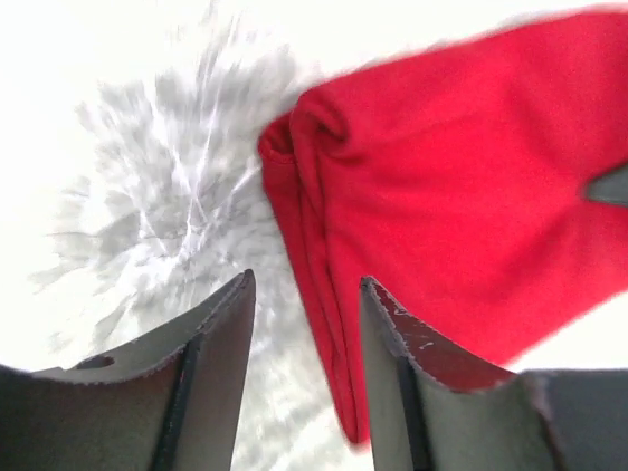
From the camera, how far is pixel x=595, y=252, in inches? 12.5 inches
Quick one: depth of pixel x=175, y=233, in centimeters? 20.0 centimeters
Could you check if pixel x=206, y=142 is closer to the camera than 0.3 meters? yep
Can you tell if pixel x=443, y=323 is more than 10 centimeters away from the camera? yep
